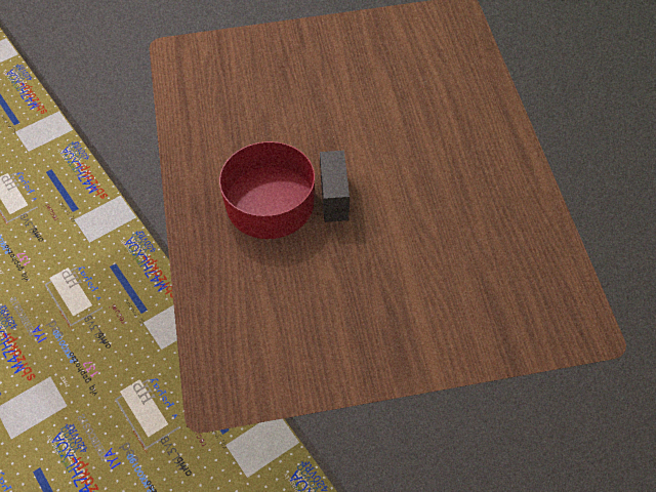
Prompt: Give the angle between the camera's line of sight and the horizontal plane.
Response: 56 deg

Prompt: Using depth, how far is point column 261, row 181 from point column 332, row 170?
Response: 8.5 centimetres

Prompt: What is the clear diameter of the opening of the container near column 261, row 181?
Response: 9.5 centimetres

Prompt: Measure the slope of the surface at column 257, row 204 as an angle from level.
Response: 0 deg

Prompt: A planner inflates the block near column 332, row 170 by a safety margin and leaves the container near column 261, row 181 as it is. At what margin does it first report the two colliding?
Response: 0.7 centimetres

